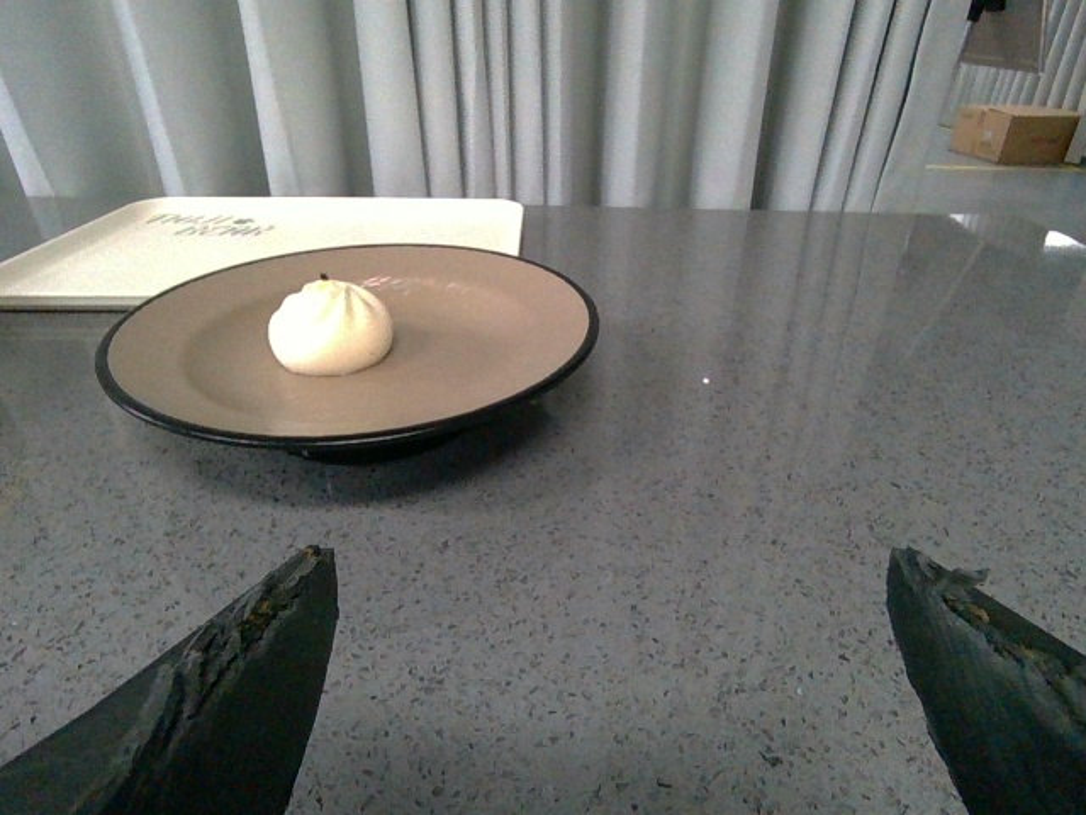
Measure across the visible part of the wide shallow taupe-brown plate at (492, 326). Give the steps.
Real size ≈ 21.3 cm
Edge pixels: (97, 369), (596, 328)
Size in pixels = √((596 − 97)² + (369 − 328)²) = 501 px
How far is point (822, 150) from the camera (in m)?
0.684
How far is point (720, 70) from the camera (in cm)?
65.4
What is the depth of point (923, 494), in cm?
28.7
